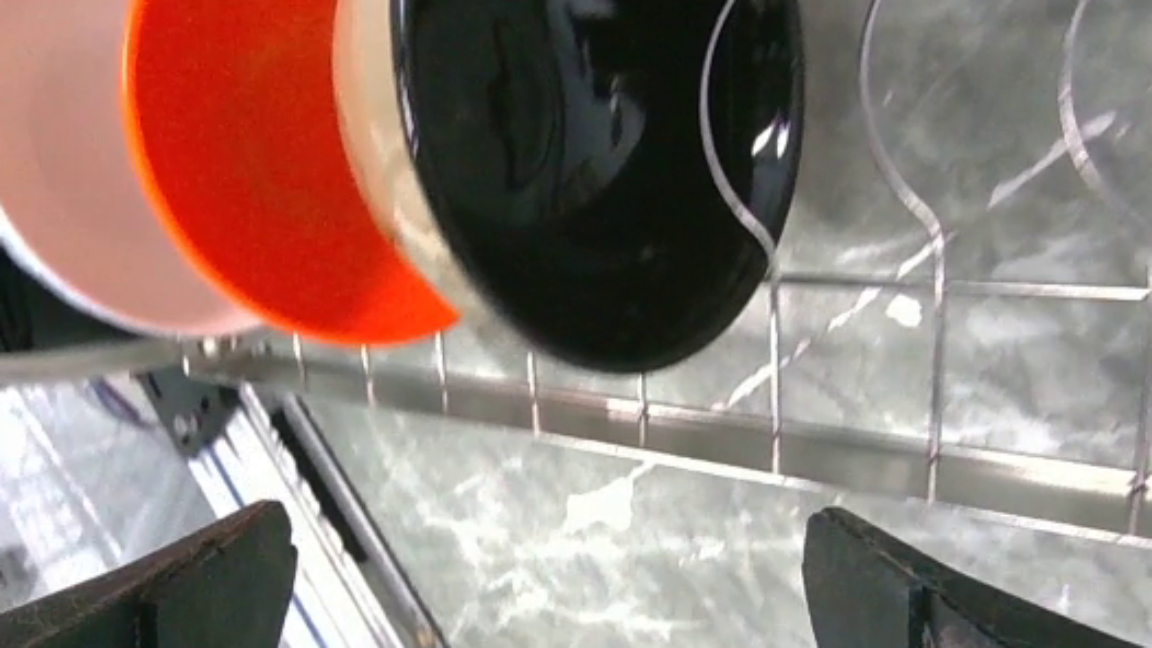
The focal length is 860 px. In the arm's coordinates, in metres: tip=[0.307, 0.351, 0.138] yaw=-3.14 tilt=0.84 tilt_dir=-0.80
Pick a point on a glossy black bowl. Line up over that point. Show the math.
Glossy black bowl: pixel (544, 230)
Spot straight below the gripper: (848, 367)
Offset right in the picture ≈ -0.026 m
Offset up in the picture ≈ 0.044 m
Picture right, in the arm's axes = (cos(yaw), sin(yaw)) = (cos(-3.14), sin(-3.14)) = (-1.000, -0.002)
Picture up, in the arm's axes = (-sin(yaw), cos(yaw)) = (0.002, -1.000)
Move = offset right * picture right + offset up * picture up = -0.026 * (-1.000, -0.002) + 0.044 * (0.002, -1.000) = (0.026, -0.044) m
Goal = tip + move = (0.307, 0.351) + (0.026, -0.044) = (0.333, 0.307) m
Length of the move = sqrt(0.026^2 + (-0.044)^2) = 0.051 m
Already lined up (within 0.02 m)? 0.051 >= 0.02, so no
